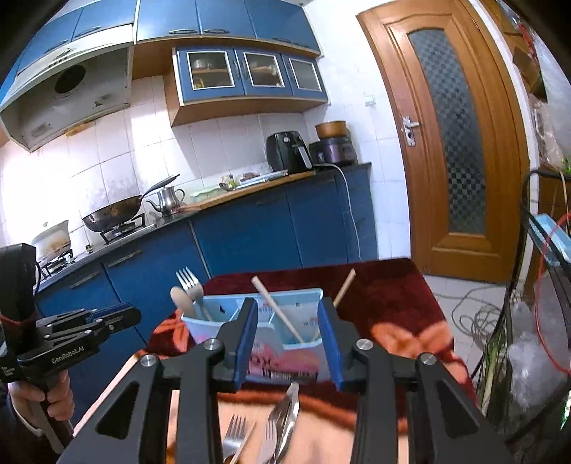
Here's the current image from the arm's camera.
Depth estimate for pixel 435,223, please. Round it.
Roughly 112 cm.
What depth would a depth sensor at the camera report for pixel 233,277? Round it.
Roughly 61 cm.
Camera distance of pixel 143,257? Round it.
Roughly 67 cm.
